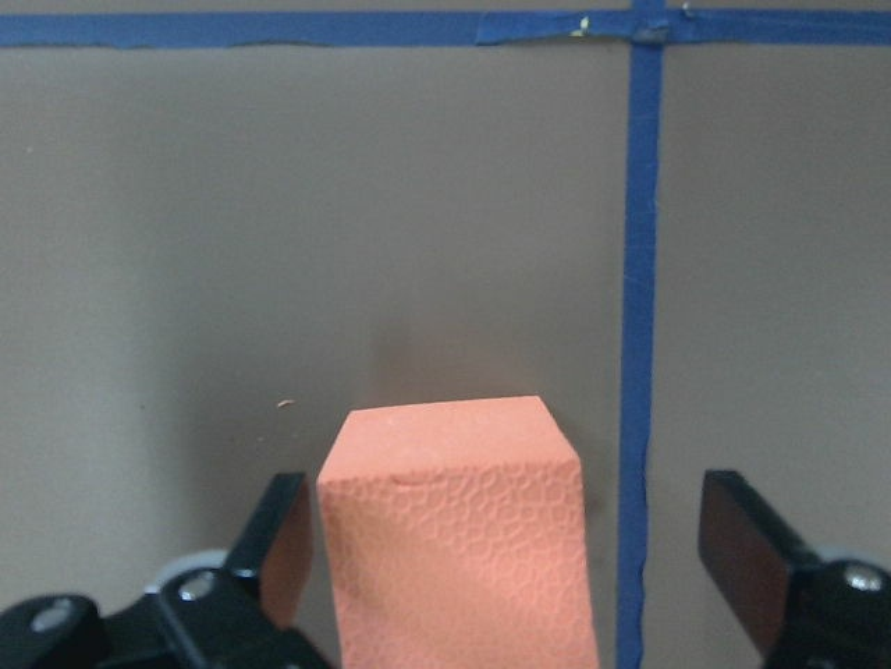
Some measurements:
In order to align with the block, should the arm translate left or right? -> left
